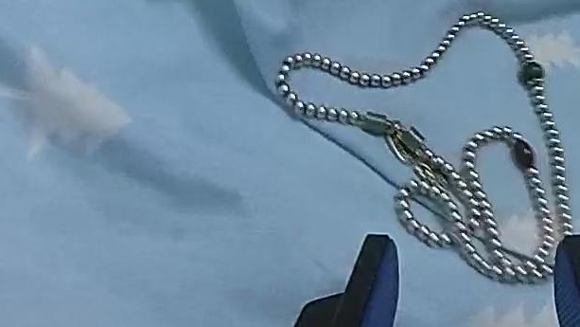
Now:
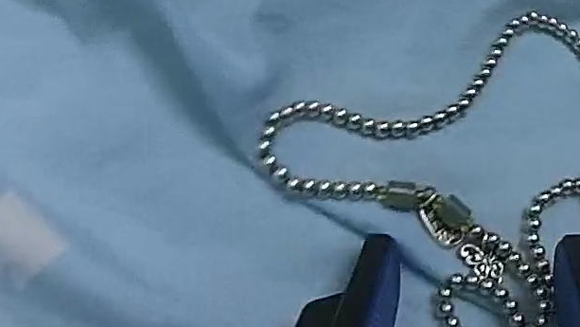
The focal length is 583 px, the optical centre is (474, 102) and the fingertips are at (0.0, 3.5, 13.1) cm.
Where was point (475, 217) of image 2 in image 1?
[427, 144]
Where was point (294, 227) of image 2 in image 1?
[298, 137]
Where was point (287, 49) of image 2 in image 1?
[300, 16]
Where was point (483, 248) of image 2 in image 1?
[431, 166]
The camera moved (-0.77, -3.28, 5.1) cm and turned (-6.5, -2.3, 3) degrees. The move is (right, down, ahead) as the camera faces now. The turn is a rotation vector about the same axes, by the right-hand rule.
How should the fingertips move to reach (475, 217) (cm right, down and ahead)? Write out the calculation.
Same point in image 1: (427, 144)
Lens distortion: small
Corrected for the turn = (427, 144) rotated by (6.5, 2.3, -3) degrees = (451, 80)
Disparity in y = 80 − 217 = -137 px
Pixels from centre = 80 − 102 = -22 px
Depth = (focal length × move down − pixels from centre × move ahead) ÷ disparity = (583 × (-3.28) − (-22) × 5.1) ÷ (-137) = (-1912.24 − (-112.2)) ÷ (-137) = -1800.04 ÷ (-137) = 13.1 cm
Right of the camera = (x − centre x) × depth ÷ focal length = (475 − 474) × 13.1 ÷ 583 = 0.0 cm
Down from the camera = (y − centre y) × depth ÷ focal length = (217 − 102) × 13.1 ÷ 583 = 2.6 cm
From the fingertips = (right, down, depth) − fingertips = (0.0, 2.6, 13.1) − (0.0, 3.5, 13.1) = (0.0, -0.9, 0.0) cm
Would the fingertips close on that exact spot? yes
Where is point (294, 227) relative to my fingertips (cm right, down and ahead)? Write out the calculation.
Same point in image 1: (298, 137)
Lens distortion: small
Corrected for the turn = (298, 137) rotated by (6.5, 2.3, -3) degrees = (324, 79)
Disparity in y = 79 − 227 = -148 px
Pixels from centre = 79 − 102 = -23 px
Depth = (focal length × move down − pixels from centre × move ahead) ÷ disparity = (583 × (-3.28) − (-23) × 5.1) ÷ (-148) = (-1912.24 − (-117.3)) ÷ (-148) = -1794.94 ÷ (-148) = 12.1 cm
Right of the camera ≈ -3.9 cm
Down from the camera ≈ 2.7 cm
From the fingertips = (right, down, depth) − fingertips = (-3.9, 2.7, 12.1) − (0.0, 3.5, 13.1) = (-3.9, -0.8, -1.0) cm
Would the fingertips close on that exact spot? maybe
